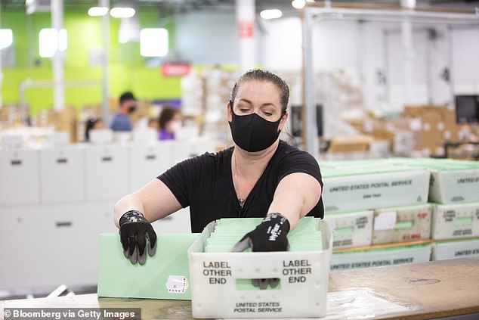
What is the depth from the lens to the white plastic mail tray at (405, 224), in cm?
350.8
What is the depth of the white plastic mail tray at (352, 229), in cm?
343.2
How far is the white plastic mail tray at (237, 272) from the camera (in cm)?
170.3
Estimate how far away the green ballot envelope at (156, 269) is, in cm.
206.4
